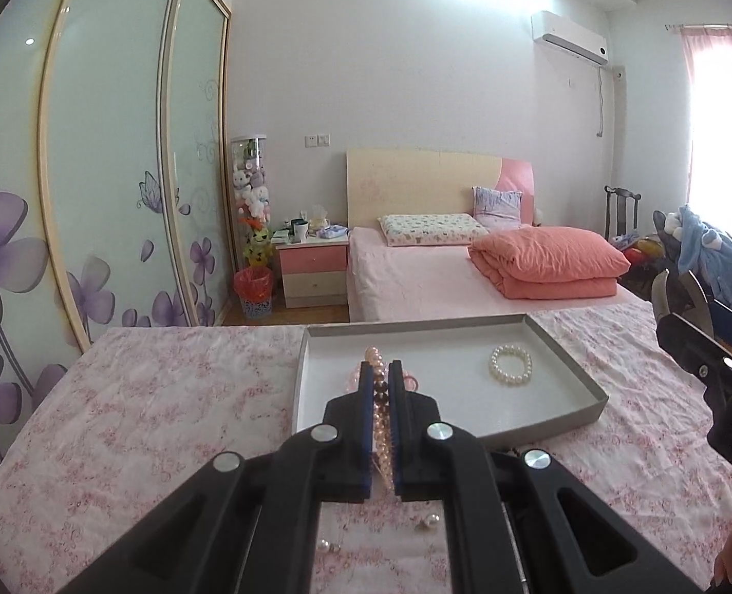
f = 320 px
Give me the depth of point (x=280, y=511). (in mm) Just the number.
48
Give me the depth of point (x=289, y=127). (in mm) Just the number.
1941
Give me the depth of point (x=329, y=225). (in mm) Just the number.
2141
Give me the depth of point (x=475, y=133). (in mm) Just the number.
2067
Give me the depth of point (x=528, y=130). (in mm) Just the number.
2068
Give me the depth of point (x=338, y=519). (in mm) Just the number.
203
